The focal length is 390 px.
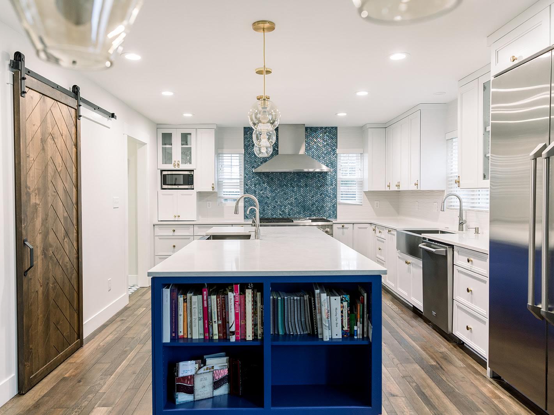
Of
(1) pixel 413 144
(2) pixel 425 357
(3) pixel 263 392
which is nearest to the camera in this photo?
(3) pixel 263 392

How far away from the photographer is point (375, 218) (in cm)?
659

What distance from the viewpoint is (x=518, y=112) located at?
7.79 feet

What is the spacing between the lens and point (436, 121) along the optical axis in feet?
16.0

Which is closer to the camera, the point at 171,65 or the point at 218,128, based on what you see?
the point at 171,65

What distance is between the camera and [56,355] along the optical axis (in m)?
2.93

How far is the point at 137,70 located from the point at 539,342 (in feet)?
11.6

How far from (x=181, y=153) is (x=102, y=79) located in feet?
8.05

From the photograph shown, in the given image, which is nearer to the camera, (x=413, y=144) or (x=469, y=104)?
(x=469, y=104)

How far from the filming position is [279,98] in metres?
4.54

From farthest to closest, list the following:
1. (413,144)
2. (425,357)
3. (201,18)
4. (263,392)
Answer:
(413,144) → (425,357) → (201,18) → (263,392)

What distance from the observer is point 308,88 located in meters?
4.13

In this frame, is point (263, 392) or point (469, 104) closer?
point (263, 392)

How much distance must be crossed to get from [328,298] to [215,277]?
62 cm

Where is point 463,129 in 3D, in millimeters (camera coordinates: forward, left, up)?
(3625, -1702, 713)

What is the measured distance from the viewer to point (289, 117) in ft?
18.7

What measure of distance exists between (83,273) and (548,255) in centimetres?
347

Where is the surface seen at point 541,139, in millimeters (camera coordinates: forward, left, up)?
(2174, -1439, 373)

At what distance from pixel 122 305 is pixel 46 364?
174cm

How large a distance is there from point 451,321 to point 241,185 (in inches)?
158

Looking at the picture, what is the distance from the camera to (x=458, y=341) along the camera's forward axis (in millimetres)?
3411

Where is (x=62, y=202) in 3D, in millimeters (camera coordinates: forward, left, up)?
(3085, 1704, 43)

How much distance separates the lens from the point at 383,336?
3.57 m
